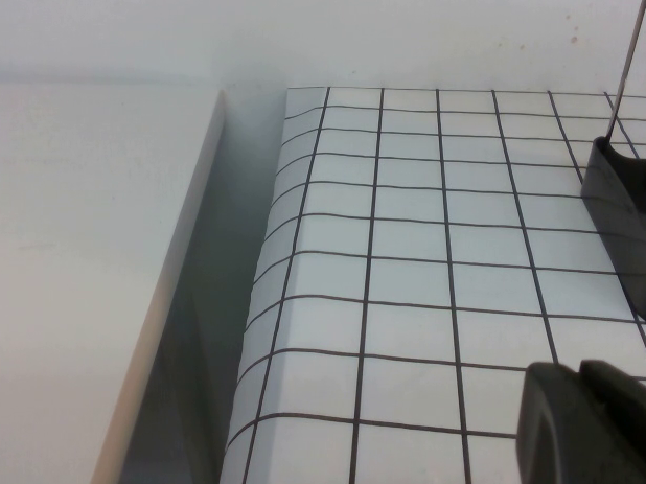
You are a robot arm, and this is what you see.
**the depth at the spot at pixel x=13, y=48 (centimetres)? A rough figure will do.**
The depth is 57 cm.

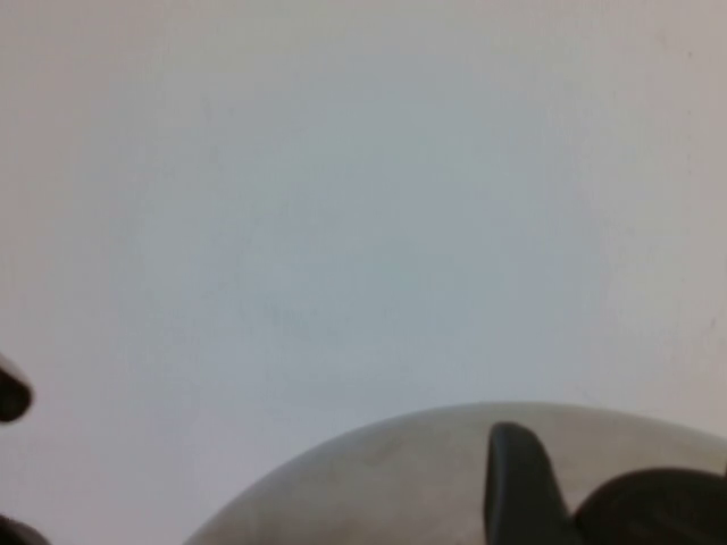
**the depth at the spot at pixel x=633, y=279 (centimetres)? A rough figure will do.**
The depth is 41 cm.

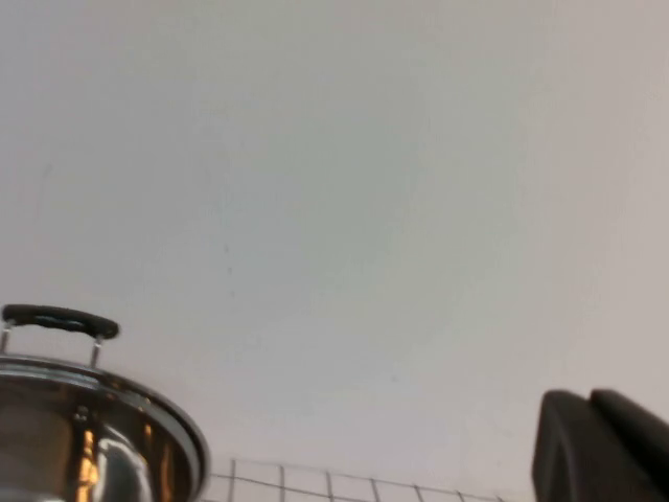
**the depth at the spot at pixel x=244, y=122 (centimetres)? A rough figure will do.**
The depth is 50 cm.

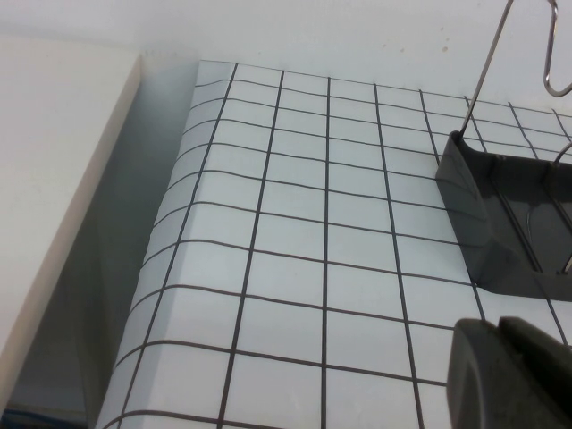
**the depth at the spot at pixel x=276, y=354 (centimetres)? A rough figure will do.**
The depth is 29 cm.

